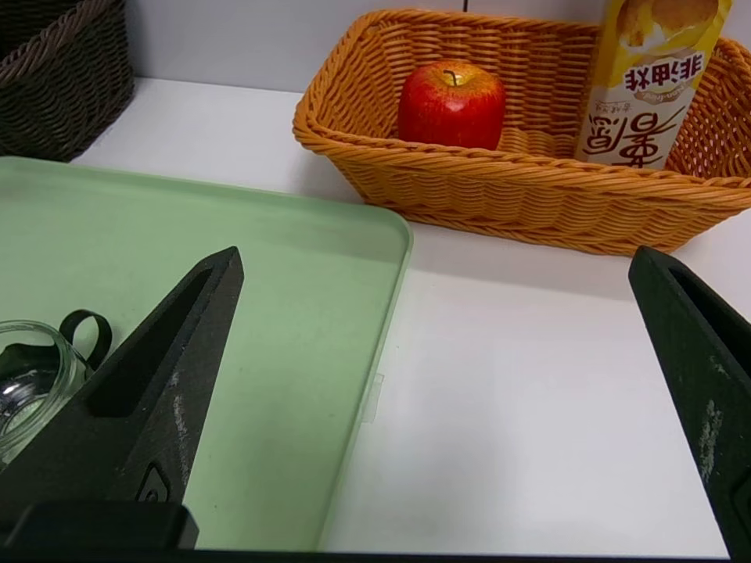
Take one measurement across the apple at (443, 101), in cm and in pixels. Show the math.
Physical span ~ 7.5 cm
Endpoints: (399, 97), (504, 108)
Span in pixels = sqrt((504 - 399)**2 + (108 - 97)**2) = 106 px
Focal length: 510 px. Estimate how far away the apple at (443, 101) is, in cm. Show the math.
Distance from the camera = focal length * physical span / span in pixels = 510 * 7.5 / 106 = 36.1 cm
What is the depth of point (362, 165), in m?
0.322
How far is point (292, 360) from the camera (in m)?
0.313
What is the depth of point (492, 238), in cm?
38.8
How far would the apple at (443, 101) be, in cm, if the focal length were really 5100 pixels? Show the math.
Distance from the camera = focal length * physical span / span in pixels = 5100 * 7.5 / 106 = 360.8 cm
